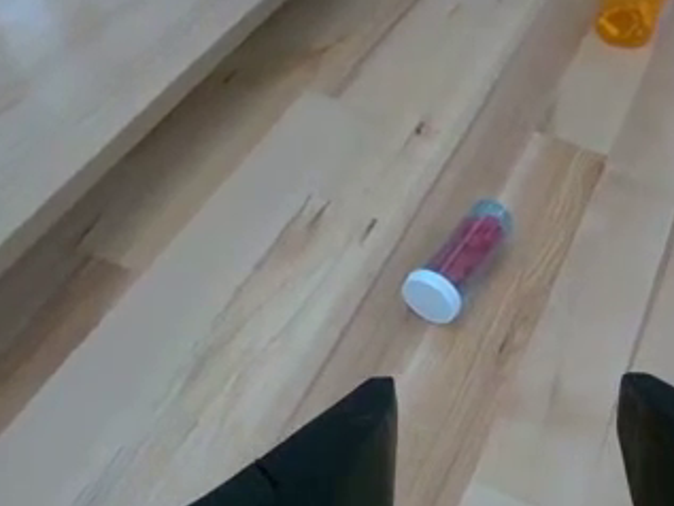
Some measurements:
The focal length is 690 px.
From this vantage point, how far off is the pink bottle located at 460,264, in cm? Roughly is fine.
Approx. 31 cm

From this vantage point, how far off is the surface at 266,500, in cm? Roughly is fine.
Approx. 7 cm

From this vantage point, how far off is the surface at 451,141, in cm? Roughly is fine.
Approx. 38 cm

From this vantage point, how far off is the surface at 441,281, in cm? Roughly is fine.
Approx. 29 cm

